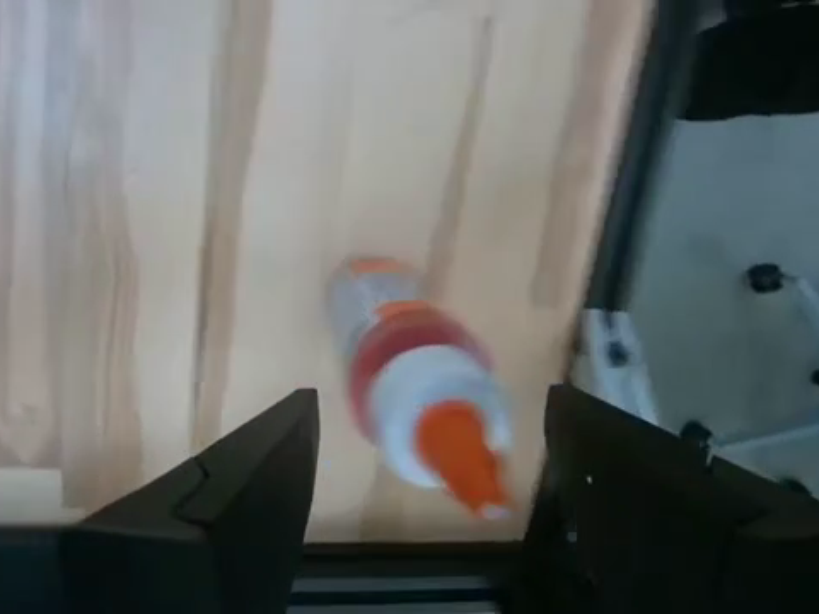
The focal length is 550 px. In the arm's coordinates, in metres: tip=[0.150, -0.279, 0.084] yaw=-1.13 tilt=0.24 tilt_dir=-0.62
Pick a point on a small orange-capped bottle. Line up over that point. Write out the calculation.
Small orange-capped bottle: pixel (412, 384)
Spot straight below the gripper: (440, 408)
Gap right in the image ~ -0.006 m
Gap up in the image ~ 0.004 m
Image right, in the arm's axes = (cos(yaw), sin(yaw)) = (cos(-1.13), sin(-1.13)) = (0.427, -0.904)
Image up, in the arm's axes = (-sin(yaw), cos(yaw)) = (0.904, 0.427)
Move = gap right * image right + gap up * image up = -0.006 * (0.427, -0.904) + 0.004 * (0.904, 0.427) = (0.001, 0.007) m
Goal = tip + move = (0.150, -0.279) + (0.001, 0.007) = (0.151, -0.272) m
Length of the move = sqrt(0.001**2 + 0.007**2) = 0.007 m
Lined up to begin with (within 0.02 m)? 0.007 < 0.02, so yes
